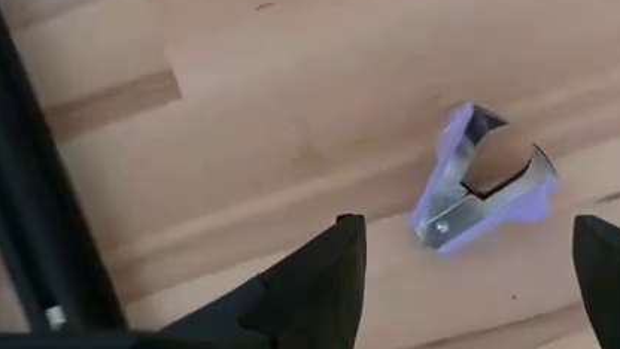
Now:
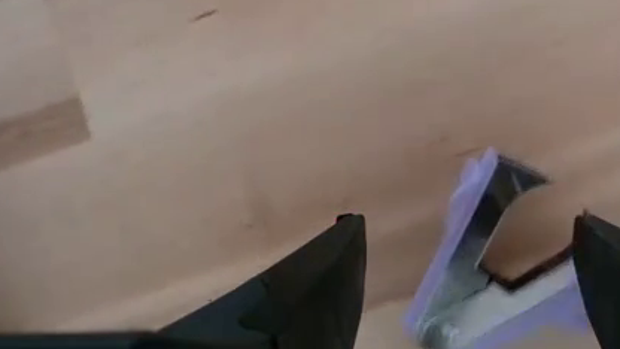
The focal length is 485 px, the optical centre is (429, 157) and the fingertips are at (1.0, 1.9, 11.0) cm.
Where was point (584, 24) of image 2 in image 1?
[539, 11]
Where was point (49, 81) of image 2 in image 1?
[149, 56]
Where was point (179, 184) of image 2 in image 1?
[246, 131]
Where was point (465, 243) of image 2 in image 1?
[450, 170]
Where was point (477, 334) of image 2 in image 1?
[460, 231]
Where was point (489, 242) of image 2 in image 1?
[467, 167]
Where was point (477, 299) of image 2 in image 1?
[459, 206]
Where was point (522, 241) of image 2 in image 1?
[490, 163]
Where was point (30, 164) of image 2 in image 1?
[138, 117]
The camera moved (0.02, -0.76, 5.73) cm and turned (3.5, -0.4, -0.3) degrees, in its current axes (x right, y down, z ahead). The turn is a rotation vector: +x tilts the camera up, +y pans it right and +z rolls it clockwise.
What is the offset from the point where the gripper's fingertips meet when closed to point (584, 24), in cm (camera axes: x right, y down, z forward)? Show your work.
In image 1: (539, 11)
Lens distortion: small
Without the rotation = (539, 11) rotated by (-3.5, 0.4, 0.3) degrees = (541, 43)
Parallax in x = 541 - 584 = -43 px
Pixels from centre = 541 - 429 = 112 px
Depth = (focal length * move right - pixels from centre * move ahead) / parallax = (485 * 0.02 - 112 * 5.73) / (-43) = (9.7 - 641.76) / (-43) = -632.06 / (-43) = 14.7 cm
Right of the camera = (x - centre x) * depth / focal length = (584 - 429) * 14.7 / 485 = 4.7 cm
Down from the camera = (y - centre y) * depth / focal length = (24 - 157) * 14.7 / 485 = -4.0 cm
Offset = (right, down, depth) - fingertips = (4.7, -4.0, 14.7) - (1.0, 1.9, 11.0) = (3.7, -5.9, 3.7) cm
Between the fingers? no
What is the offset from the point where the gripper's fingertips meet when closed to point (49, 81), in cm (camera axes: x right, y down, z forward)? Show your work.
In image 1: (149, 56)
Lens distortion: small
Without the rotation = (149, 56) rotated by (-3.5, 0.4, 0.3) degrees = (157, 85)
Parallax in x = 157 - 49 = 108 px
Pixels from centre = 157 - 429 = -272 px
Depth = (focal length * move right - pixels from centre * move ahead) / parallax = (485 * 0.02 - (-272) * 5.73) / 108 = (9.7 - (-1558.56)) / 108 = 1568.26 / 108 = 14.5 cm
Right of the camera = (x - centre x) * depth / focal length = (49 - 429) * 14.5 / 485 = -11.4 cm
Down from the camera = (y - centre y) * depth / focal length = (81 - 157) * 14.5 / 485 = -2.3 cm
Offset = (right, down, depth) - fingertips = (-11.4, -2.3, 14.5) - (1.0, 1.9, 11.0) = (-12.4, -4.2, 3.5) cm
Between the fingers? no
